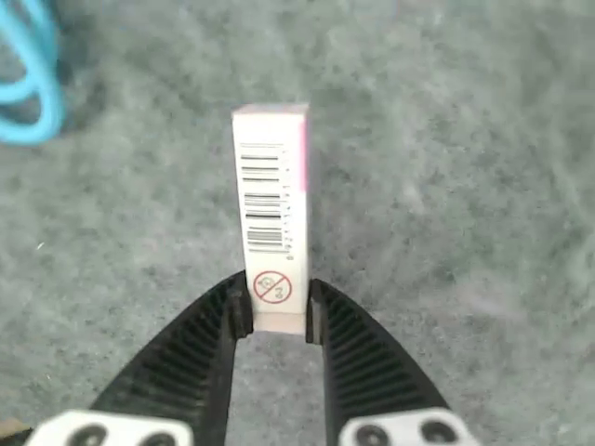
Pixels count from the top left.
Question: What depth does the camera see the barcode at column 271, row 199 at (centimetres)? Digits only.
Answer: 10.9

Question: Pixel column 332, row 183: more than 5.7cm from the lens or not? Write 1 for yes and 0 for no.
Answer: 1

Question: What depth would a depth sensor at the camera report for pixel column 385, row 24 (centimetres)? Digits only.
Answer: 12.8

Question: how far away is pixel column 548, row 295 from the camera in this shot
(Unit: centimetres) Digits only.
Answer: 16.4

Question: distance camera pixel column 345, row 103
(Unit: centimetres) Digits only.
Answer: 13.5

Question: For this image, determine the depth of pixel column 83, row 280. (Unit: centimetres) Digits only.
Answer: 14.9

